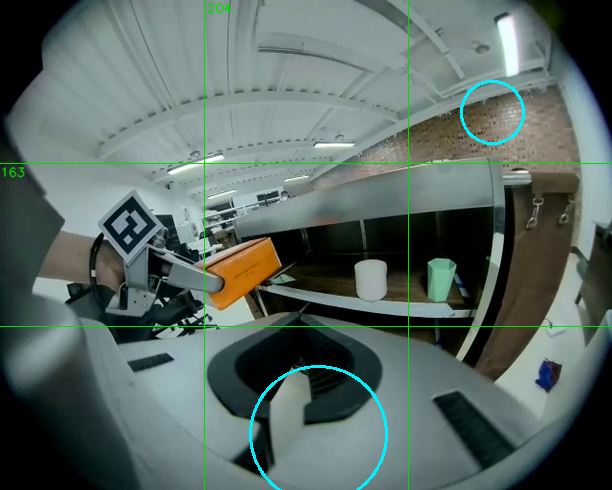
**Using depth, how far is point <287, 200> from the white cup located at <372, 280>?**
roughly 29.6 cm

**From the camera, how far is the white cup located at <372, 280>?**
roughly 33.9 cm

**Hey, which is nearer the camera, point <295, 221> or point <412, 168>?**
point <412, 168>

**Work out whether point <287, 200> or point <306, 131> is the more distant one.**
point <306, 131>

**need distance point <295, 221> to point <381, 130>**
roughly 444.6 cm

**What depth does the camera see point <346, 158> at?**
roughly 415.3 cm

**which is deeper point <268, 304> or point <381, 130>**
point <381, 130>

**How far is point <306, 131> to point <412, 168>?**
roughly 364.2 cm

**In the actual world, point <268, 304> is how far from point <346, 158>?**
roughly 488.1 cm

